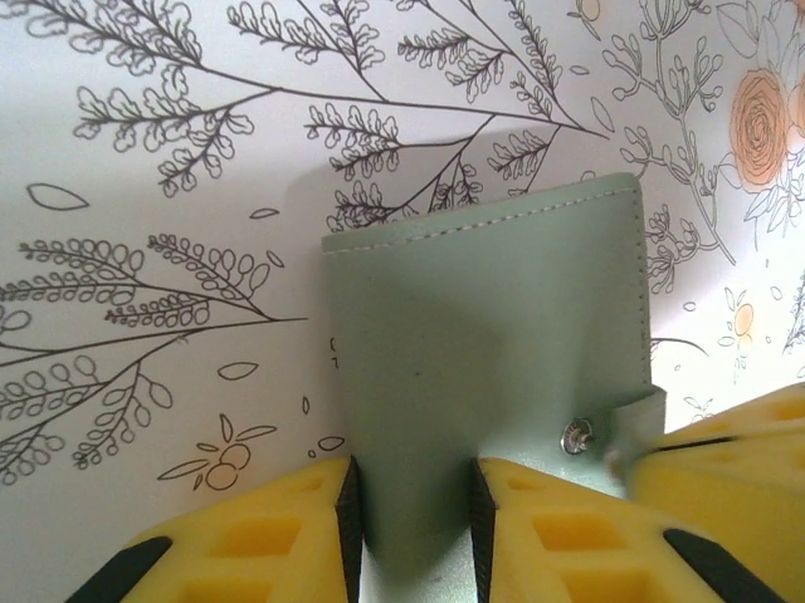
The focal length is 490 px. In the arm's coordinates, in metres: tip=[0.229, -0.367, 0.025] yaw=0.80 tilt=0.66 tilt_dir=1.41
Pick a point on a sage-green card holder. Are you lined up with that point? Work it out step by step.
Sage-green card holder: at (491, 323)
Spot straight below the gripper: (416, 481)
Gap right in the picture ~ 0.010 m
Gap up in the picture ~ 0.030 m
Picture right, in the arm's axes = (cos(yaw), sin(yaw)) = (cos(0.80), sin(0.80)) = (0.697, 0.717)
Picture up, in the arm's axes = (-sin(yaw), cos(yaw)) = (-0.717, 0.697)
Move = gap right * picture right + gap up * picture up = 0.010 * (0.697, 0.717) + 0.030 * (-0.717, 0.697) = (-0.015, 0.028) m
New position = tip + move = (0.229, -0.367) + (-0.015, 0.028) = (0.214, -0.339) m
Length of the move = sqrt((-0.015)**2 + 0.028**2) = 0.032 m
Lined up (within 0.02 m)? 0.032 >= 0.02, so no
